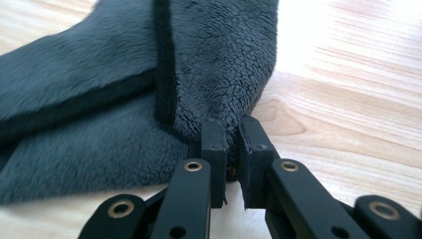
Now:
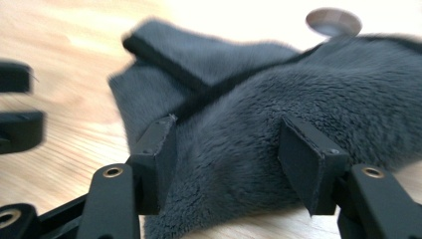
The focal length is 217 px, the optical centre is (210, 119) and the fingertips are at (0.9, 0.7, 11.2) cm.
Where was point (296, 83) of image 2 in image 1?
[102, 85]
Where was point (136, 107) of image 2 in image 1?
out of view
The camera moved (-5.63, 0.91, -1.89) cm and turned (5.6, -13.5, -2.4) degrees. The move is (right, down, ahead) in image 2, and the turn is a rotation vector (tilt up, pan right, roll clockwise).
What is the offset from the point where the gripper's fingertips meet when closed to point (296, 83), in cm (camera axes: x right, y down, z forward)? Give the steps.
Same point in image 1: (102, 85)
Lens distortion: small
With the camera's turn undone = (102, 85) rotated by (-5.6, 13.5, 2.4) degrees = (162, 105)
Shift in x = 162 - 296 = -134 px
Pixels from centre = 162 - 210 = -48 px
Depth = (focal length * move right - pixels from centre * move ahead) / shift = (217 * (-5.63) - (-48) * (-1.89)) / (-134) = (-1221.71 - 90.72) / (-134) = -1312.43 / (-134) = 9.8 cm
Right of the camera = (x - centre x) * depth / focal length = (296 - 210) * 9.8 / 217 = 3.9 cm
Down from the camera = (y - centre y) * depth / focal length = (83 - 119) * 9.8 / 217 = -1.6 cm
From the fingertips = (right, down, depth) - fingertips = (3.9, -1.6, 9.8) - (0.9, 0.7, 11.2) = (3.0, -2.3, -1.4) cm
Between the fingers? no
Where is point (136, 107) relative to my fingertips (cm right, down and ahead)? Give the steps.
Same point in image 1: out of view, so can't triangulate
Depth: about 16.1 cm
Right of the camera = (x - centre x) * depth / focal length = (136 - 210) * 16.1 / 217 = -5.5 cm
Down from the camera = (y - centre y) * depth / focal length = (107 - 119) * 16.1 / 217 = -0.9 cm
From the fingertips = (right, down, depth) - fingertips = (-5.5, -0.9, 16.1) - (0.9, 0.7, 11.2) = (-6.4, -1.6, 4.9) cm
Between the fingers? no
